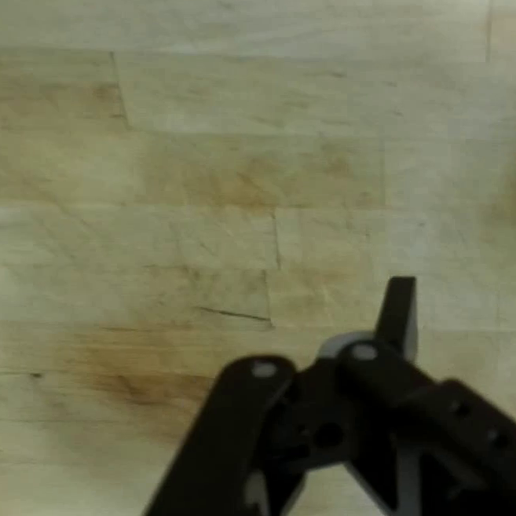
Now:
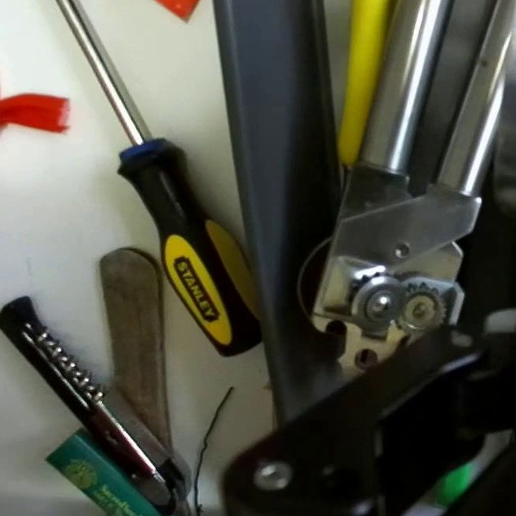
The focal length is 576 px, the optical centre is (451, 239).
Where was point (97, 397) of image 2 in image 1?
out of view
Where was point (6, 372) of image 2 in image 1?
out of view
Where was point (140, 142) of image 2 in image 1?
out of view
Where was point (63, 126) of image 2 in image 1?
out of view
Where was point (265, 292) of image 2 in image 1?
out of view
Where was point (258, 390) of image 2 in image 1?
out of view
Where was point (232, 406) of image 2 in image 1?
out of view
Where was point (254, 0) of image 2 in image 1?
out of view
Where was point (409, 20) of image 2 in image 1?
out of view
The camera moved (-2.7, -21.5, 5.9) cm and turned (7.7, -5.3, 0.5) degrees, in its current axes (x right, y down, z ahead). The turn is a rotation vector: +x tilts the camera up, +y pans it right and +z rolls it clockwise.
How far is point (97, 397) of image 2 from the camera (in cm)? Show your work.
In image 1: out of view, so can't triangulate
Depth ~ 28.1 cm
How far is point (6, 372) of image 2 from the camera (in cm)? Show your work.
In image 1: out of view, so can't triangulate
Depth ~ 29.3 cm
